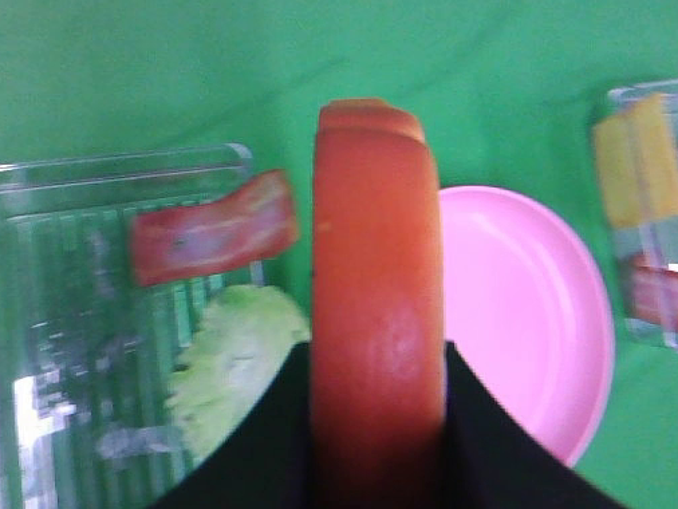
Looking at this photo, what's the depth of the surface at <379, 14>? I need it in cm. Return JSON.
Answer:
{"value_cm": 45.7}
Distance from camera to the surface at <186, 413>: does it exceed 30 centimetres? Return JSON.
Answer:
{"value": true}
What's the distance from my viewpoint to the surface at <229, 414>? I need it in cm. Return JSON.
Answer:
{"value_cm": 38.8}
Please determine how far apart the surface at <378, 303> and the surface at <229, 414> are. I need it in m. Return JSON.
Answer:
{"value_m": 0.319}
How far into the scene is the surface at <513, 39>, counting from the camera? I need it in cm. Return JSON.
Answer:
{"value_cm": 49.3}
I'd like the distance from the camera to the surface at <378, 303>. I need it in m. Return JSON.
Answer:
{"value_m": 0.087}
